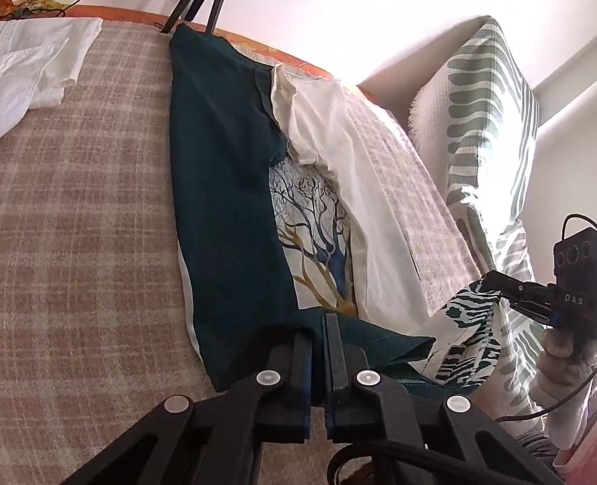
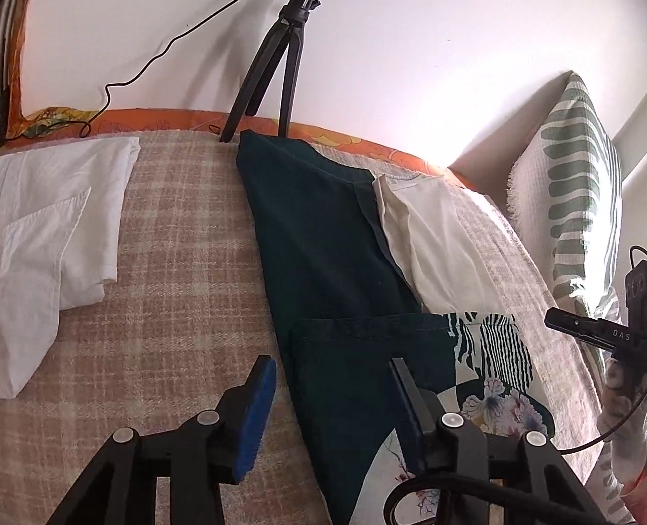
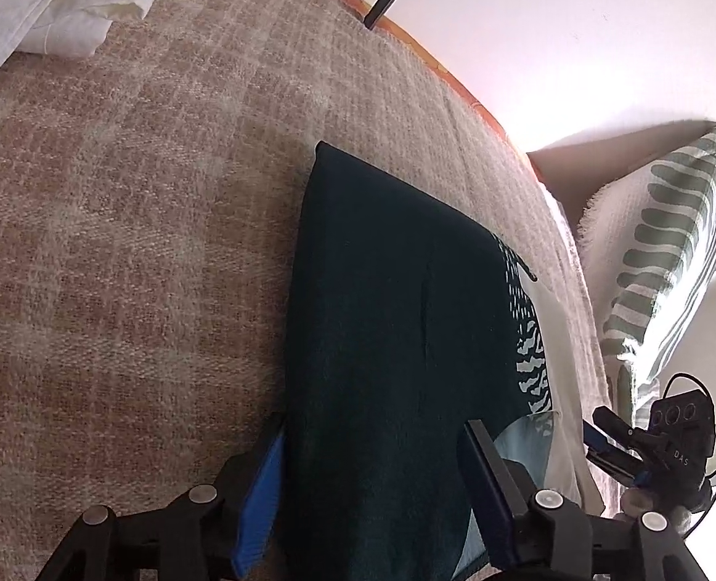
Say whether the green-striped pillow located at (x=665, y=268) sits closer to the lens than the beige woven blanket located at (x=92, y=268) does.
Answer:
No.
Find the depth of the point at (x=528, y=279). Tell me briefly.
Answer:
Maybe 238 millimetres.
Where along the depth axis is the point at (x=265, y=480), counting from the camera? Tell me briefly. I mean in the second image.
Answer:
Depth: 131 millimetres.
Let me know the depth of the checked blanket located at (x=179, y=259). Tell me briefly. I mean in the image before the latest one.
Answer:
Approximately 201 millimetres.
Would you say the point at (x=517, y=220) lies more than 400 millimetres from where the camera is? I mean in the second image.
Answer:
Yes.
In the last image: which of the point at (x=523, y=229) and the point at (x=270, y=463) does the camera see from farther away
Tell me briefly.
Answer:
The point at (x=523, y=229) lies farther out.
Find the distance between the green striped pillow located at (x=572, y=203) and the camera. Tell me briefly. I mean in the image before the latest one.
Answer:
The depth is 449 millimetres.
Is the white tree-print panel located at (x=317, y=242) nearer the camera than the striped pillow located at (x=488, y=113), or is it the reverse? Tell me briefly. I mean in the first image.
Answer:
Closer: the white tree-print panel
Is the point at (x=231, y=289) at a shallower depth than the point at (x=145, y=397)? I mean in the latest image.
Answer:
No.
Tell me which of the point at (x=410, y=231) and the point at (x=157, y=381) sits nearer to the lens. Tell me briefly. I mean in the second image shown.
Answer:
That would be the point at (x=157, y=381).
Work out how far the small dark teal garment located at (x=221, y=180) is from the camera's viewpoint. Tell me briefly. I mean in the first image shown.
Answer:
It's about 244 millimetres away.
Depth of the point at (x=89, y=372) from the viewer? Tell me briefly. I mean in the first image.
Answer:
Looks like 127 millimetres.
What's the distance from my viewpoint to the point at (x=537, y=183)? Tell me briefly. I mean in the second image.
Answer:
Around 496 millimetres.
